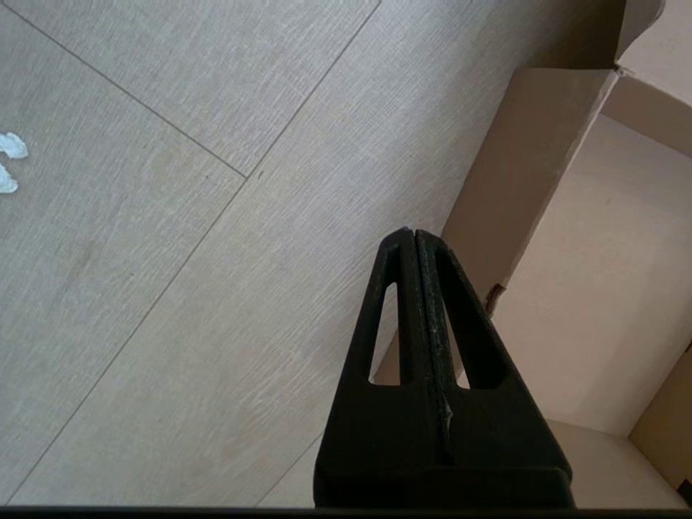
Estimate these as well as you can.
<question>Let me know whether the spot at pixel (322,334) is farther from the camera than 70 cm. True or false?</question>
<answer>false</answer>
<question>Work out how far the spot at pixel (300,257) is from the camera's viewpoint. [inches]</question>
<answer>15.9</answer>
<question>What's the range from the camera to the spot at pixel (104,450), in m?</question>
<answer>0.477</answer>
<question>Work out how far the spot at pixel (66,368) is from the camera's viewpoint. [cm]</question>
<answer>43.8</answer>
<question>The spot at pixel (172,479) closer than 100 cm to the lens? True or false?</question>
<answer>true</answer>
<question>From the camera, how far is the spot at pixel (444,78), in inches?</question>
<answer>13.6</answer>
